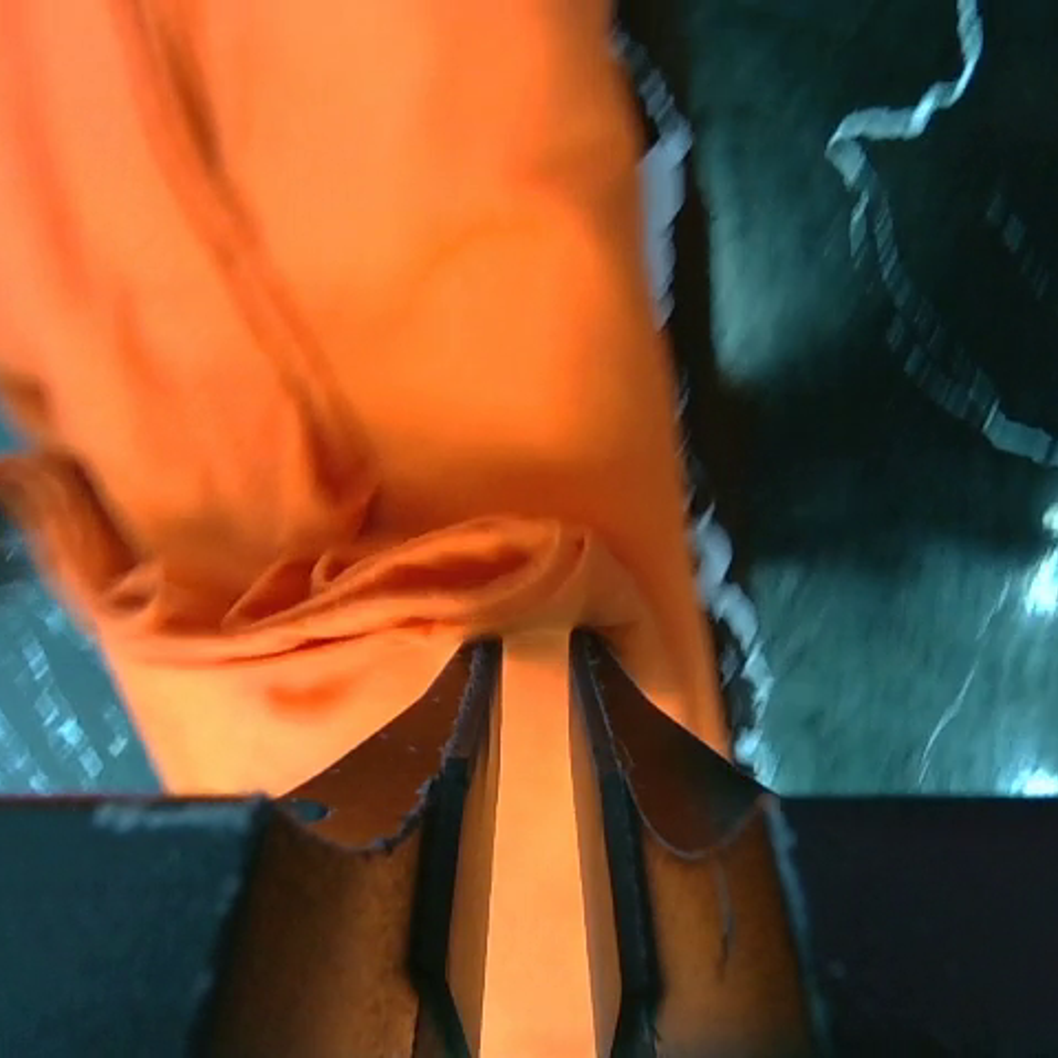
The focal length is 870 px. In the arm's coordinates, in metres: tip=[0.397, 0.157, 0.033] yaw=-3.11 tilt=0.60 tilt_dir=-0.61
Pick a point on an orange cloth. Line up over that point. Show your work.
Orange cloth: at (292, 274)
Spot straight below the gripper: (538, 643)
Offset right in the image ≈ -0.056 m
Offset up in the image ≈ 0.055 m
Image right, in the arm's axes = (cos(yaw), sin(yaw)) = (cos(-3.11), sin(-3.11)) = (-1.000, -0.032)
Image up, in the arm's axes = (-sin(yaw), cos(yaw)) = (0.032, -1.000)
Move = offset right * image right + offset up * image up = -0.056 * (-1.000, -0.032) + 0.055 * (0.032, -1.000) = (0.058, -0.053) m
Target = tip + move = (0.397, 0.157) + (0.058, -0.053) = (0.455, 0.104) m
Length of the move = sqrt(0.058^2 + (-0.053)^2) = 0.079 m
Already lined up (within 0.02 m)? 0.079 >= 0.02, so no
